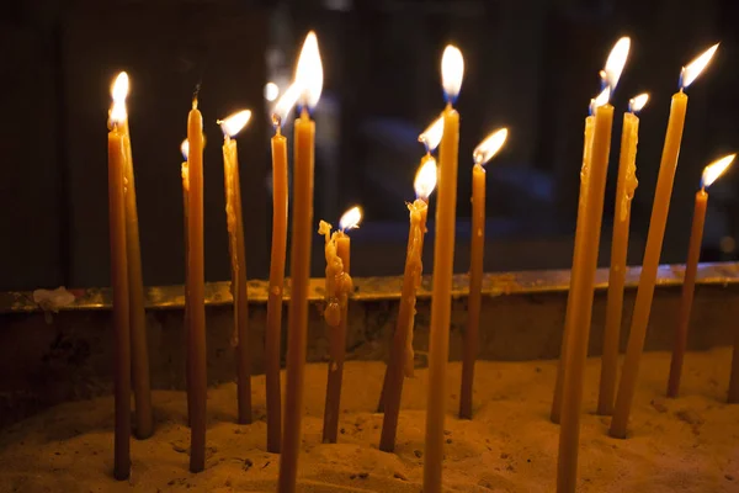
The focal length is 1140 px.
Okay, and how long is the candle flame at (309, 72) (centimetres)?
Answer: 3cm
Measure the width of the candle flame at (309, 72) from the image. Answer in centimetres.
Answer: 1cm
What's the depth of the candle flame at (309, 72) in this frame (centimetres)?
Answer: 44cm
